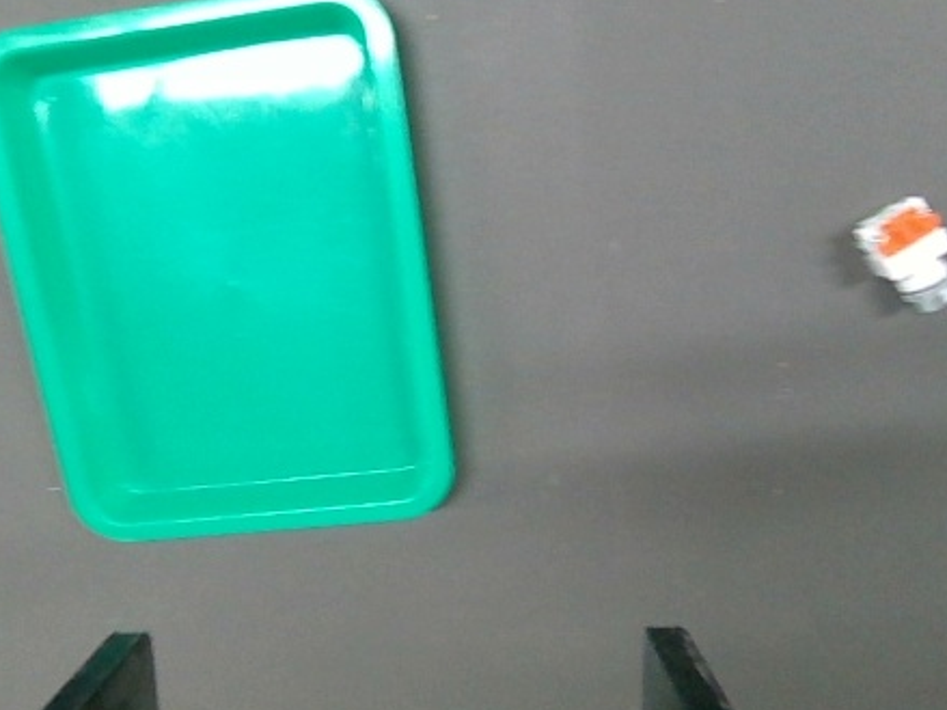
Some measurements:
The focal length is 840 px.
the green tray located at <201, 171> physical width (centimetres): 27
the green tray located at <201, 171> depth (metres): 0.53
